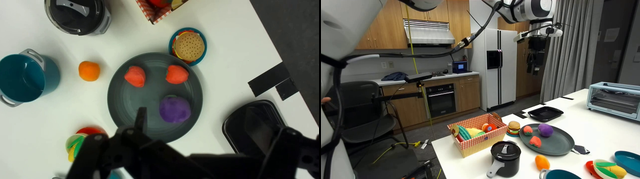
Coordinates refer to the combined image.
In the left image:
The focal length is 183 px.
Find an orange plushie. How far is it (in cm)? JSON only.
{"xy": [89, 71], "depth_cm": 45.2}
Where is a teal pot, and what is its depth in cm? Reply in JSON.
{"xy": [22, 77], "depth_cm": 47.9}
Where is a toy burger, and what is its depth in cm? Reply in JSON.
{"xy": [189, 46], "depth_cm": 42.6}
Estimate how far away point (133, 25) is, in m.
0.473
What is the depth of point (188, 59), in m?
0.438
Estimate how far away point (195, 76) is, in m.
0.482
